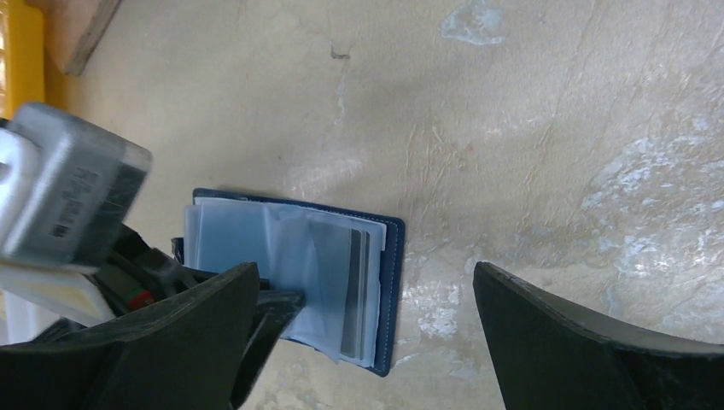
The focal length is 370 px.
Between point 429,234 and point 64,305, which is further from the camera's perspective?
point 429,234

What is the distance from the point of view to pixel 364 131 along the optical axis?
220 mm

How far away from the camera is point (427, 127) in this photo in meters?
0.204

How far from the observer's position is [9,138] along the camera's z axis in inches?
3.61

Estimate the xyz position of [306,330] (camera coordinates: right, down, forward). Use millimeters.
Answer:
(-42, 80, 247)

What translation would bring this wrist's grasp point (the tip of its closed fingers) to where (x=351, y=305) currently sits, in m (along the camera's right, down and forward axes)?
(-0.009, 0.034, 0.088)

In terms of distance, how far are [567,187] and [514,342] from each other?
0.343ft

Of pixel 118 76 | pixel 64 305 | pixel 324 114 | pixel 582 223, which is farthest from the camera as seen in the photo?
pixel 118 76

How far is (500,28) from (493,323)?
14.1 cm

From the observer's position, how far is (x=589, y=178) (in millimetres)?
176

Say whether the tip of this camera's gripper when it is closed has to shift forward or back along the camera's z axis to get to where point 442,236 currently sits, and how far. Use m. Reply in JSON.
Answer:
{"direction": "forward", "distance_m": 0.063}

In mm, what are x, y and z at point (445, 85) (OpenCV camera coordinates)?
(40, -66, 196)

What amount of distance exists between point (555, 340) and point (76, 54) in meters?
0.396

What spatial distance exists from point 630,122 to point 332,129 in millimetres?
154

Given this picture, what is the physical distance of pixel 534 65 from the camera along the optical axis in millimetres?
177

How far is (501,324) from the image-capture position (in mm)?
117

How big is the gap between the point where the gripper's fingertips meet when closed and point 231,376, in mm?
58

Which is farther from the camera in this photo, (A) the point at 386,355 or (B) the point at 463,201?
(A) the point at 386,355

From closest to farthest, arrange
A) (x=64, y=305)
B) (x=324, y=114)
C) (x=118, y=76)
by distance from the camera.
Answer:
(x=64, y=305) → (x=324, y=114) → (x=118, y=76)

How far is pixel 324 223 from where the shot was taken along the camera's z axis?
0.231 metres

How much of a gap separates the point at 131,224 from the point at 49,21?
0.594 ft

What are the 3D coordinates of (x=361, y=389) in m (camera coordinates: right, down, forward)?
(-0.005, 0.123, 0.253)

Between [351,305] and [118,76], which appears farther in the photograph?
[118,76]

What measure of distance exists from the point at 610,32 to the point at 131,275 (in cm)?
22.2

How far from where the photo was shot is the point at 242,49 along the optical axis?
0.247 m

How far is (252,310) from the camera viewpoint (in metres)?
0.136

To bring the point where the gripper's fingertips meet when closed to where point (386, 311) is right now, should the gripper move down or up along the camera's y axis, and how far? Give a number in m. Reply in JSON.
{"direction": "down", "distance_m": 0.037}
